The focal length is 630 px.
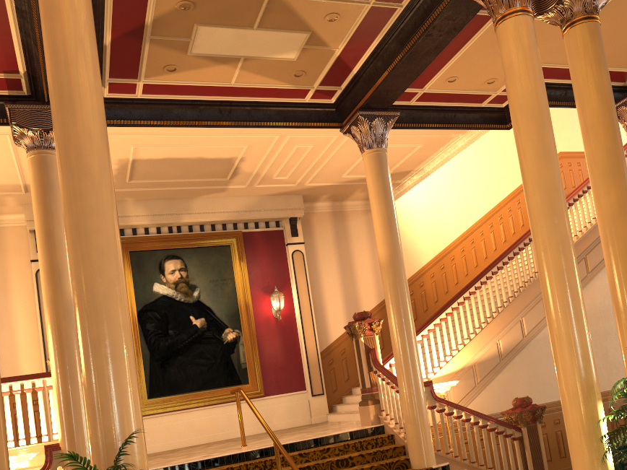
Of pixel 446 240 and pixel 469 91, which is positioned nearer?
pixel 469 91

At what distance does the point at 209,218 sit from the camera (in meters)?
12.8

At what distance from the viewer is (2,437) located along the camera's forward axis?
12.7 feet

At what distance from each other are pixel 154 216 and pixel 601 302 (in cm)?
863

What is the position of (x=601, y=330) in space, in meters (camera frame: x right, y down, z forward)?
(5.36, 1.74, 11.27)

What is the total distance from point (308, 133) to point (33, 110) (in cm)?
432

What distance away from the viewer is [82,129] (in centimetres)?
449

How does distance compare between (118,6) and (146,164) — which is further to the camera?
(146,164)

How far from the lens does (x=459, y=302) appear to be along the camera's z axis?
10.4 m

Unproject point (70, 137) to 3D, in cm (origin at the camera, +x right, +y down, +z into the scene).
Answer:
(-164, -63, 446)

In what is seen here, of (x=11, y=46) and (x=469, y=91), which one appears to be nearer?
(x=11, y=46)

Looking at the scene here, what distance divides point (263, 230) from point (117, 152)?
3.98 metres

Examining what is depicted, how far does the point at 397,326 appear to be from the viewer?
8.44 metres

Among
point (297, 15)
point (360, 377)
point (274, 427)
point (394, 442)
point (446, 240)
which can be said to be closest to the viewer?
point (297, 15)

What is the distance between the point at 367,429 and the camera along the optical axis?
8.99m

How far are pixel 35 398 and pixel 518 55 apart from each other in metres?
9.81

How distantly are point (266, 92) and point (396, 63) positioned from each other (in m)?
1.82

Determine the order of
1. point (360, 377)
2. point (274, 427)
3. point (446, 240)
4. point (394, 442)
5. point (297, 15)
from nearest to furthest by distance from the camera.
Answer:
1. point (297, 15)
2. point (394, 442)
3. point (360, 377)
4. point (274, 427)
5. point (446, 240)

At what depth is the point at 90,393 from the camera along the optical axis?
406cm

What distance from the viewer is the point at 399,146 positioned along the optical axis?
11616mm

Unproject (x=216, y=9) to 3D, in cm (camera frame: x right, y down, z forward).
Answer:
(-101, -227, 692)

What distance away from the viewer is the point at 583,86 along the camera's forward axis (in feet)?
20.8

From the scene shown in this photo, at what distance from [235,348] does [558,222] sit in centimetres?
818
